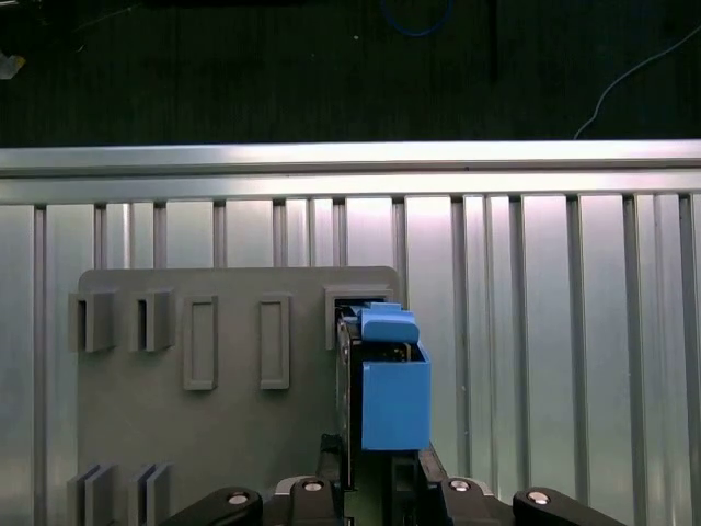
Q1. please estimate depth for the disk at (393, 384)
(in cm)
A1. 12.3 cm

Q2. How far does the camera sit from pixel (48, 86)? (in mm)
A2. 1088 mm

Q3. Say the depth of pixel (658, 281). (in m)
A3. 0.295 m

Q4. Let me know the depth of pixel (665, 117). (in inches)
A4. 45.0 in

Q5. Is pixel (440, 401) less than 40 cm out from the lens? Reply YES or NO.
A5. YES

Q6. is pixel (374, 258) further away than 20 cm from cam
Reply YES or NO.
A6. YES

